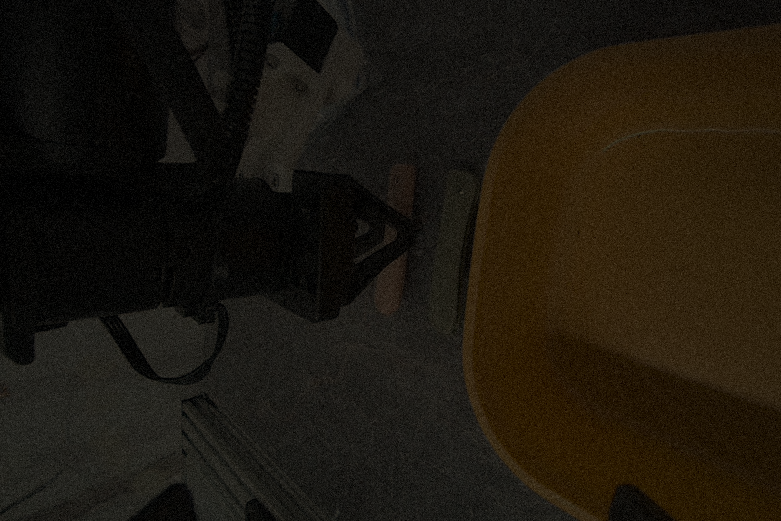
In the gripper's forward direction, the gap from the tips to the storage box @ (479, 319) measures 4 inches.
